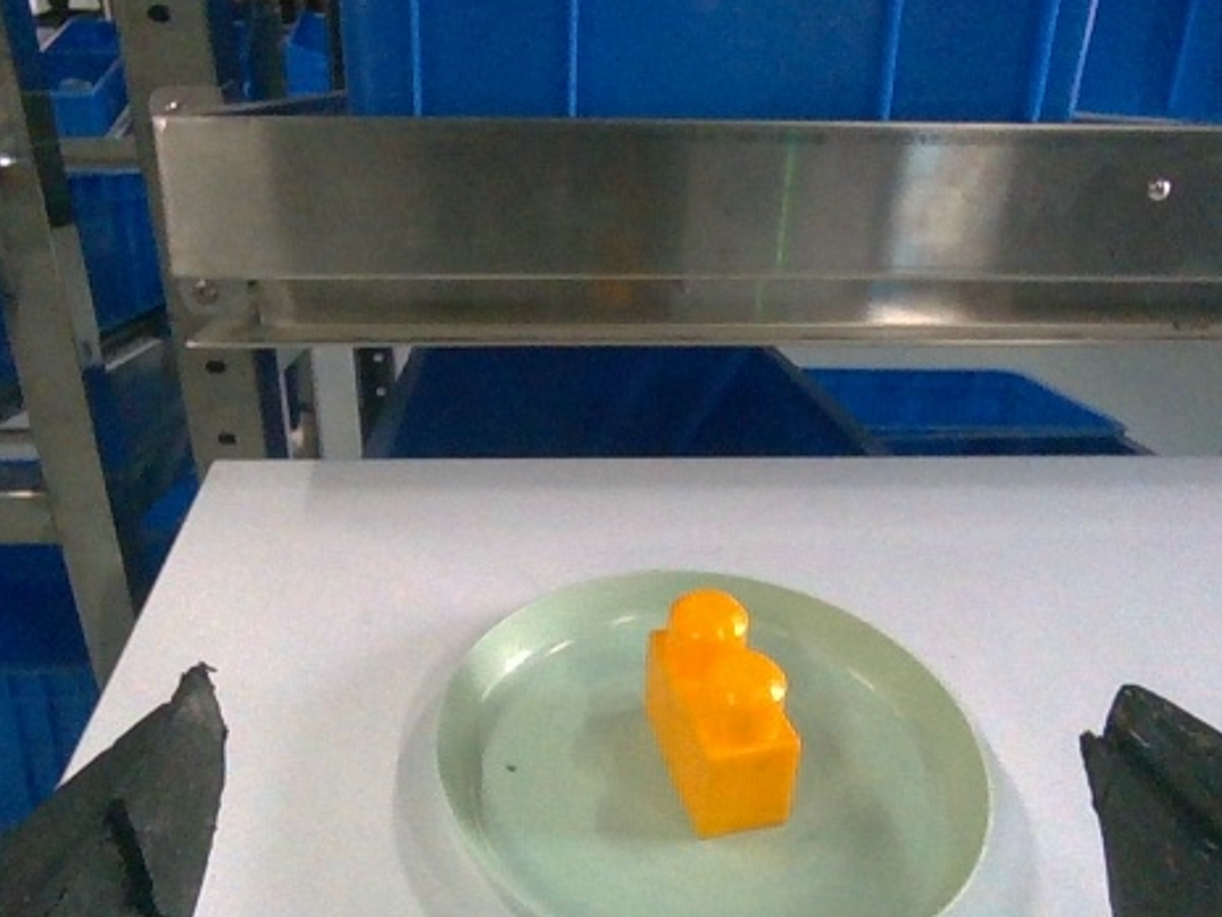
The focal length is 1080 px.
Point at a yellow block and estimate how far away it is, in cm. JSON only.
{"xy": [720, 712], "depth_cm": 32.7}
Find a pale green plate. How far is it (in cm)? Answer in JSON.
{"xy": [562, 849], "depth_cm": 33.8}
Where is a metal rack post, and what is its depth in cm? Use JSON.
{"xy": [38, 272], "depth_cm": 58.3}
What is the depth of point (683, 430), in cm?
103.4
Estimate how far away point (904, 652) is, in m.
0.40
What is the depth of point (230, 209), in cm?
46.2
